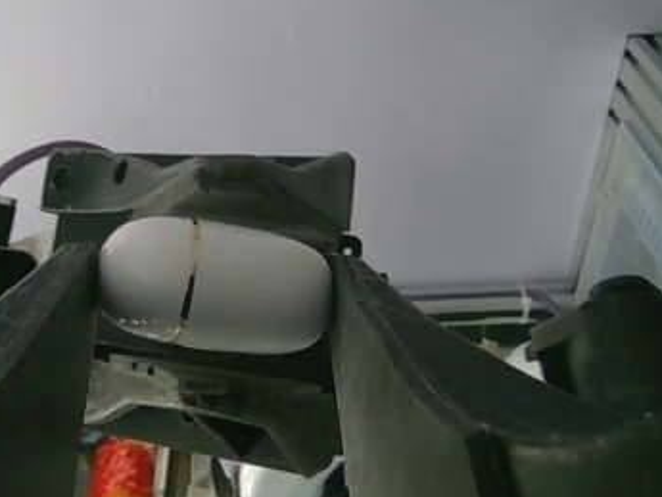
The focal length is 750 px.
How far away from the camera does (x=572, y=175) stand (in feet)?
2.439

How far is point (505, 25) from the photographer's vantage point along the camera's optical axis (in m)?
0.627

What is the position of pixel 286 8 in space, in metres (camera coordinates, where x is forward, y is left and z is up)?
(0.597, 0.036, 0.195)

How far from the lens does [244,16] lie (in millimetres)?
597

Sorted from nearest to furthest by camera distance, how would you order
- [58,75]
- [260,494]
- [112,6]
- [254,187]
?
1. [254,187]
2. [260,494]
3. [112,6]
4. [58,75]

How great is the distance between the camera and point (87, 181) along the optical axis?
0.224 metres

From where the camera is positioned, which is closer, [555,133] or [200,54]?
[200,54]

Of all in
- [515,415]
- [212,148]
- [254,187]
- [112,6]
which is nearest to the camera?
[515,415]

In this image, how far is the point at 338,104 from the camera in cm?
66.5

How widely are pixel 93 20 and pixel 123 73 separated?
0.180 ft

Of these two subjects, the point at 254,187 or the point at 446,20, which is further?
the point at 446,20

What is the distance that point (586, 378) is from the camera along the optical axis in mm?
411

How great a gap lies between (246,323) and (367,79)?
0.542m

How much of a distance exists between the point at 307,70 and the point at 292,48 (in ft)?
0.080

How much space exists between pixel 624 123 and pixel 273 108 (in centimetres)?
29.7

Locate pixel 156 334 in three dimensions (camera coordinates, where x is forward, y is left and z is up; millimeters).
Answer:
(135, 32, -16)

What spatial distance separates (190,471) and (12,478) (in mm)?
4014

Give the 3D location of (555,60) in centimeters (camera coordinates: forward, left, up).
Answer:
(65.5, -18.9, 16.1)

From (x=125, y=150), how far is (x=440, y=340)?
2.026 feet

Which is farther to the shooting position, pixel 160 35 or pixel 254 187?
pixel 160 35

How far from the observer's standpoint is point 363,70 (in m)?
0.643

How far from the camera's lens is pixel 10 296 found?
0.108m

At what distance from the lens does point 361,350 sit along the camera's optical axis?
0.109 m
